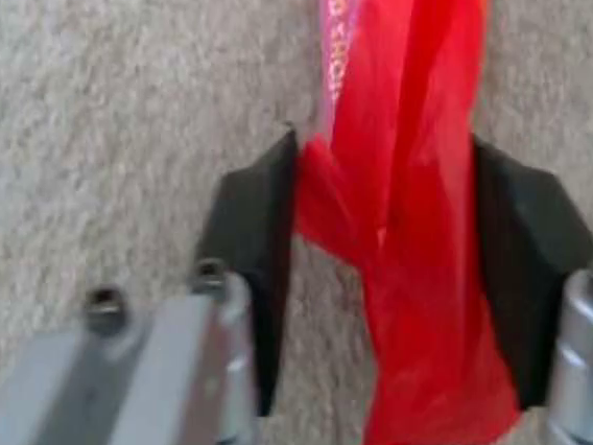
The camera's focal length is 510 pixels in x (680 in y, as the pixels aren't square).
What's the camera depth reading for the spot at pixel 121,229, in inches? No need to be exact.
6 in.
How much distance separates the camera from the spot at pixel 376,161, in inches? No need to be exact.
4 in.
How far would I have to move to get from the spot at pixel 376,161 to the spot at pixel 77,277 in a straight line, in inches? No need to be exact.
4 in.
